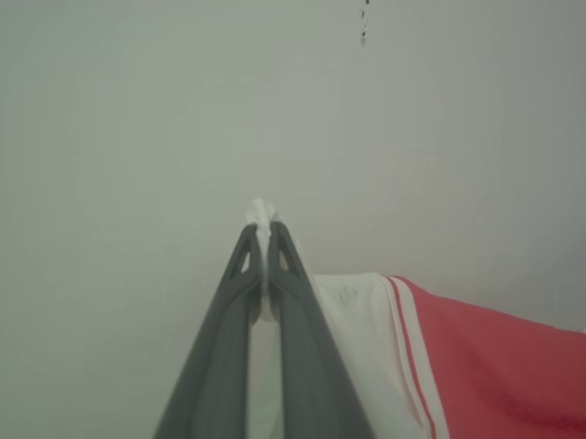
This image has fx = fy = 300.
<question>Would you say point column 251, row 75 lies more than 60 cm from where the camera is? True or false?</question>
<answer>false</answer>
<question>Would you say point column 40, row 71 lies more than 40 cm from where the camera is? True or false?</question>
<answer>false</answer>
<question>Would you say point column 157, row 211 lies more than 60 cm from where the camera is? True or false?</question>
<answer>false</answer>
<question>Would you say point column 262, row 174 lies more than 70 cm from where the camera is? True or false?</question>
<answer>false</answer>
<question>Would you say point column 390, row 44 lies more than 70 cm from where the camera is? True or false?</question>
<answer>false</answer>
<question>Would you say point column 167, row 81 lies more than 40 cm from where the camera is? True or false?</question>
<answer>false</answer>
